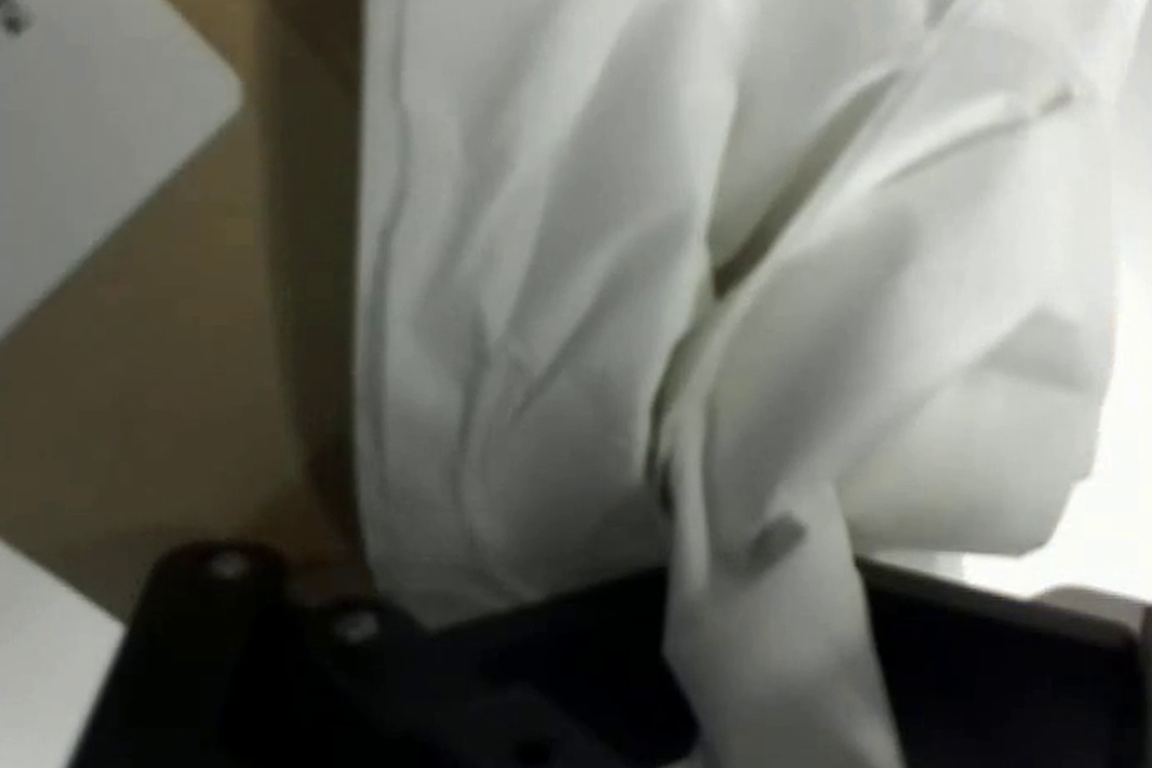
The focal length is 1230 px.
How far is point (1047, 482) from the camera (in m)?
0.141
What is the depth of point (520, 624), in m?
0.120
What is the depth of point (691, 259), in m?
0.125
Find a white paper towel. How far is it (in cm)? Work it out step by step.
Pixel: (755, 9)
Opposite edges: (361, 275), (1110, 298)
Size in the image = sqrt((1110 - 361)**2 + (298 - 275)**2) = 749 px
Actual size ~ 8.3 cm
Distance = focal length * actual size / size in the image = 1230 * 8.3 / 749 = 13.6 cm
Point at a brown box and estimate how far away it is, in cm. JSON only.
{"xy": [143, 428], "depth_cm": 13.3}
